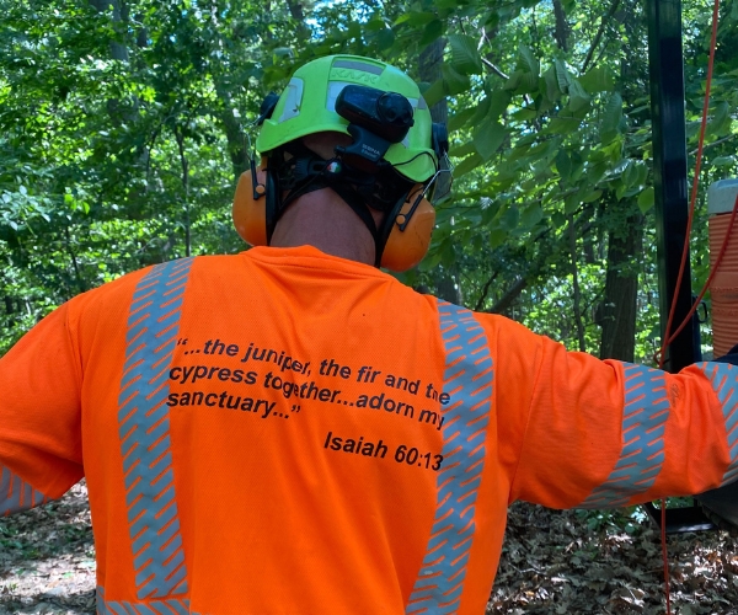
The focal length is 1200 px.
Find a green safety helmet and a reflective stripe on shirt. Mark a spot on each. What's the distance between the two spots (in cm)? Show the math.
Green safety helmet: at (322, 115), depth ≈ 150.5 cm
Reflective stripe on shirt: at (153, 431), depth ≈ 132.0 cm
Difference in the image plane ≈ 41.6 cm
Depth difference = 150.5 − 132.0 = 18.5 cm
Total distance = √(difference in the image plane² + depth difference²) = √(41.6² + 18.5²) = 45.5 cm
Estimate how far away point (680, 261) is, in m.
1.76
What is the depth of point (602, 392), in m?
1.34
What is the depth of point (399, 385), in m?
1.33
